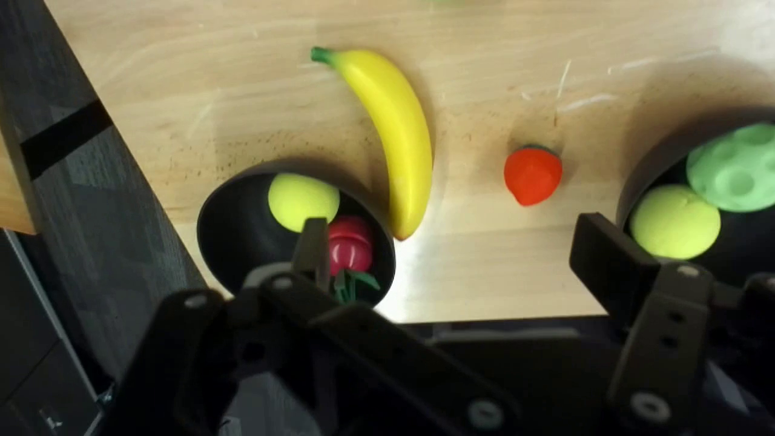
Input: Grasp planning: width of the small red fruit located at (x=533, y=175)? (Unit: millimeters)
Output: 44
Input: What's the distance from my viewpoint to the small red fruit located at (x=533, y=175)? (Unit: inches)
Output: 13.0
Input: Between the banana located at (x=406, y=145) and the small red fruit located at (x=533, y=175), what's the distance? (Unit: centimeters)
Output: 9.7
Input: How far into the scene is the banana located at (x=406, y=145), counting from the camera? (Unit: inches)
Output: 13.1
